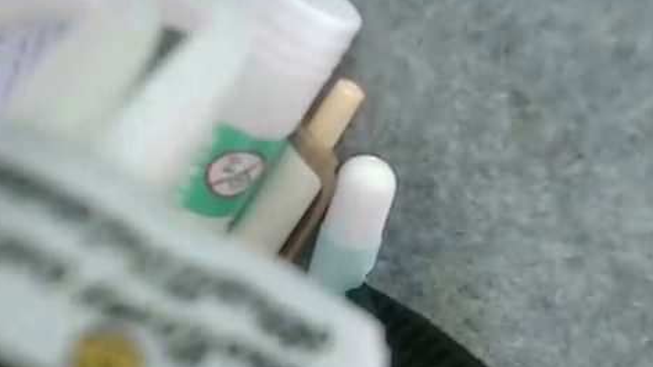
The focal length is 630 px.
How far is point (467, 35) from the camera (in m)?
0.095
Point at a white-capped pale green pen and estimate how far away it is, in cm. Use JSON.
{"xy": [361, 200], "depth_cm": 10.7}
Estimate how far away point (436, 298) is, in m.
0.125
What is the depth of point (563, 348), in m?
0.130
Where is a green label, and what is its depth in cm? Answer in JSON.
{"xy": [232, 169], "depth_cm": 9.8}
